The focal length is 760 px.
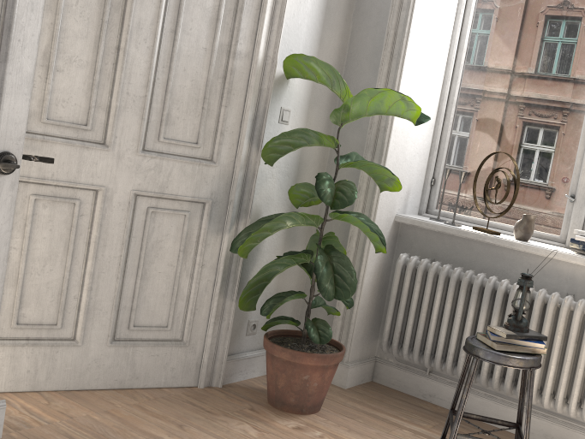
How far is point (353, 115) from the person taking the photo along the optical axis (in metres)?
3.47

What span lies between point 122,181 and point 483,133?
6.46 feet

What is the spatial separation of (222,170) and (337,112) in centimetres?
59

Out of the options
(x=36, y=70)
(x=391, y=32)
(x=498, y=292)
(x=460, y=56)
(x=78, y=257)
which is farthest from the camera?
(x=460, y=56)

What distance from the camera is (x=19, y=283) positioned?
320 cm

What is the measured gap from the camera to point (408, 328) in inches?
153

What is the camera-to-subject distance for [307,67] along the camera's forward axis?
3551 millimetres

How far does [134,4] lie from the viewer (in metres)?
3.21

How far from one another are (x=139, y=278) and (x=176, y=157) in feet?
1.86

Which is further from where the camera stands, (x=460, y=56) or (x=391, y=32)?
(x=460, y=56)

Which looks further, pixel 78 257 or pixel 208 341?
pixel 208 341

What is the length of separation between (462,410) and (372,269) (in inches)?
41.6

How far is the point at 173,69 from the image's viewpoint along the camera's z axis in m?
3.35

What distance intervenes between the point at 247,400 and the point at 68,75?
1652 mm

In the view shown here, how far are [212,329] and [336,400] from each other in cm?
72

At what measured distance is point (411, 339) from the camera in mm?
3937

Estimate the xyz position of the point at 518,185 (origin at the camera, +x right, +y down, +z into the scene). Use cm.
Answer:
(112, -17, 371)

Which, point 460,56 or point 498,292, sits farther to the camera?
point 460,56

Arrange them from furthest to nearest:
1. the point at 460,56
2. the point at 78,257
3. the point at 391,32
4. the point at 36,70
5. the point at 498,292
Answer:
the point at 460,56 > the point at 391,32 > the point at 498,292 > the point at 78,257 > the point at 36,70

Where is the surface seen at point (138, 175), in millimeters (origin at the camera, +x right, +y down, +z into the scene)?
(-664, -189, 3345)

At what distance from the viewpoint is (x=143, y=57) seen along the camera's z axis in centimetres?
327

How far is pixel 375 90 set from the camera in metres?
3.33

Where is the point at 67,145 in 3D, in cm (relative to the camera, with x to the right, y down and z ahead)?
(-92, -31, 318)
